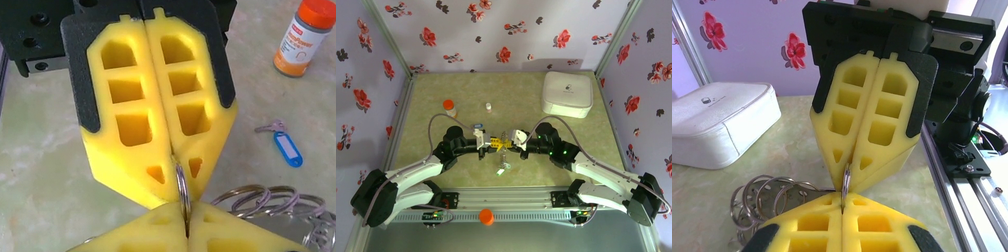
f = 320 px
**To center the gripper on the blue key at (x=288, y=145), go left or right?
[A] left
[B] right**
B

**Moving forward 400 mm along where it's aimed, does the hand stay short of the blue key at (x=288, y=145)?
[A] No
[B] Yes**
A

